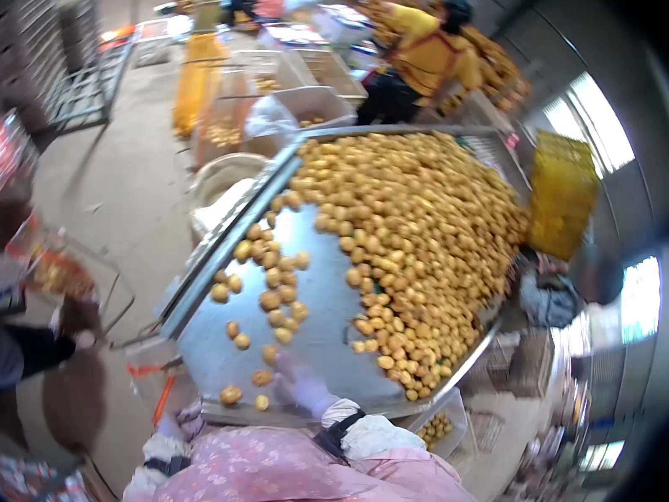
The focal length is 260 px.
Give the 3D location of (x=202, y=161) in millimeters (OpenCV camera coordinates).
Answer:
(-670, -466, 1139)

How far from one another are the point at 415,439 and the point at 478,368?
6.252 feet

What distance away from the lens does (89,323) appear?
0.79 metres

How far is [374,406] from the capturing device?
0.71 metres

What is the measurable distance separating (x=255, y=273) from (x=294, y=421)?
404 mm

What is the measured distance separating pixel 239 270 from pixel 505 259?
42.31 inches

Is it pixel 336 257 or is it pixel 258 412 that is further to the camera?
pixel 336 257

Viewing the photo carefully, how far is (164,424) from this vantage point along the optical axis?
0.37 m

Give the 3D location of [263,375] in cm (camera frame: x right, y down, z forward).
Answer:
(-16.6, 30.6, 56.1)

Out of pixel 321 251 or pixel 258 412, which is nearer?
pixel 258 412

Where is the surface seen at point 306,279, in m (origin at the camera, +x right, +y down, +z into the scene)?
(-0.077, 0.080, 0.711)

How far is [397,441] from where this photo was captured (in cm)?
34.8

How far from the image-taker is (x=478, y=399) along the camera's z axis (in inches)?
72.24

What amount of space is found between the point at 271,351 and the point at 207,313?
0.606 feet

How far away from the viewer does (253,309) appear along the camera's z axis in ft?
2.04

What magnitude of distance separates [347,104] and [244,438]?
156.3 centimetres

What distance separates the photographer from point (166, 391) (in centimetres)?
69.8

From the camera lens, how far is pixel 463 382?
1830 millimetres

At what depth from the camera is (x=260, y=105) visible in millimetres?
988

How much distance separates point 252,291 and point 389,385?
51.6 centimetres
